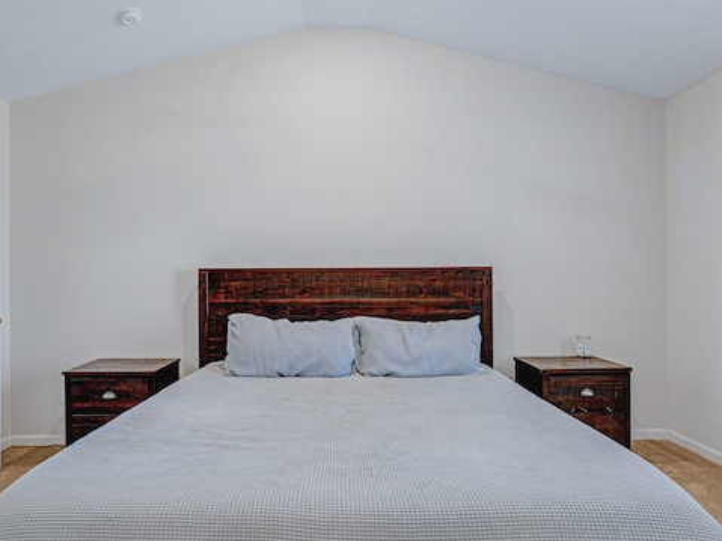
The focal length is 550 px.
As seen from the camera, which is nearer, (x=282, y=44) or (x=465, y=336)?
(x=465, y=336)

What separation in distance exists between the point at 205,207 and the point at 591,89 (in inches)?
105

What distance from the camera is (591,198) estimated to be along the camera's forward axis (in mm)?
3685

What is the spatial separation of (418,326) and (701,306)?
5.82ft

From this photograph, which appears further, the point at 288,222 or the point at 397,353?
the point at 288,222

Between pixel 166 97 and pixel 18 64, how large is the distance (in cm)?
83

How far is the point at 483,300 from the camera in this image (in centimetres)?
351

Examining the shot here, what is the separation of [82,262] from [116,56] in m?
1.31

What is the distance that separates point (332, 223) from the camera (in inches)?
142

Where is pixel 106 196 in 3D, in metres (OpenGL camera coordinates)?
(-1.66, 0.48, -3.56)

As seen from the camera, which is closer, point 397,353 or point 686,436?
point 397,353

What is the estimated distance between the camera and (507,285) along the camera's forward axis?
364cm

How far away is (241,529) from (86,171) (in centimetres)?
306

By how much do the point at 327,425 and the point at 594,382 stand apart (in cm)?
188

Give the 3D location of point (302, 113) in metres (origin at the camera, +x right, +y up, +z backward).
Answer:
(-0.39, 1.02, -3.63)

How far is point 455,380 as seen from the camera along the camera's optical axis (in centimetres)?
282

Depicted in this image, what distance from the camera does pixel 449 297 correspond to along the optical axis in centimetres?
349

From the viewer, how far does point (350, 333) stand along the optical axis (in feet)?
10.2

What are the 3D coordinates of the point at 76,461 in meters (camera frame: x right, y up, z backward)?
(-0.80, -0.54, -1.52)

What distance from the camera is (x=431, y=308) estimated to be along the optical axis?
137 inches

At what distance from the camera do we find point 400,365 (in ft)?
9.69
